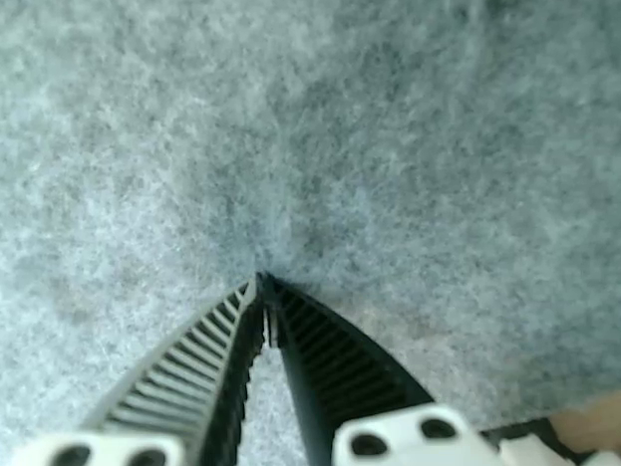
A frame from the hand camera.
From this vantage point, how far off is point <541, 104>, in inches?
4.6 inches
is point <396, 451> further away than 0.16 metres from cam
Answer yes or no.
No
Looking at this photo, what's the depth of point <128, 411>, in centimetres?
9.0 centimetres
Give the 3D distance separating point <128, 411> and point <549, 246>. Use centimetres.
11.3 centimetres
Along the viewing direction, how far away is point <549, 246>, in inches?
5.0 inches
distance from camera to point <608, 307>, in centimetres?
12.8 centimetres
